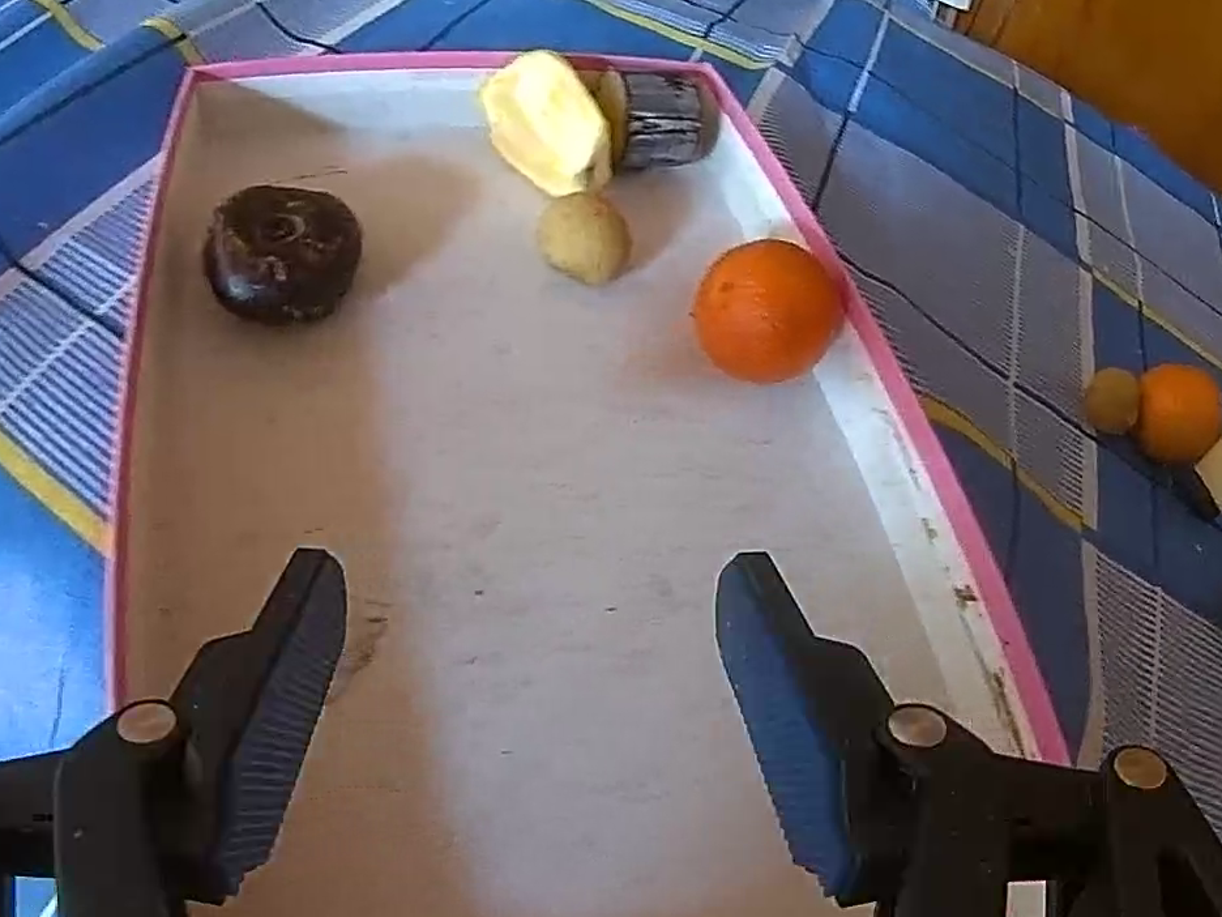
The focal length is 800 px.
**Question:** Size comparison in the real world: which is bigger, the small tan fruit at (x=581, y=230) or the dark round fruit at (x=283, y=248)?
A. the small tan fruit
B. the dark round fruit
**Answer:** B. the dark round fruit

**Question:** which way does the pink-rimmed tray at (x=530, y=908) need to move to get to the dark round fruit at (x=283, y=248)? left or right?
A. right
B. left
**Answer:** B. left

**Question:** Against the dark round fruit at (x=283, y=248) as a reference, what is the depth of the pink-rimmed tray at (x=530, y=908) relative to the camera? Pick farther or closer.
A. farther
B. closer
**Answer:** B. closer

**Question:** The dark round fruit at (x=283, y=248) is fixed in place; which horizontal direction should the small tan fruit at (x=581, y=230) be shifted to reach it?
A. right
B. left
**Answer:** B. left

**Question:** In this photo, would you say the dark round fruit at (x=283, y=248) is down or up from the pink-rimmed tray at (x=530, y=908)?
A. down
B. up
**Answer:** B. up

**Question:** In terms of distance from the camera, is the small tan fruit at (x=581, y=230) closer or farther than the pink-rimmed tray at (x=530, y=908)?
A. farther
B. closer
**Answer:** A. farther

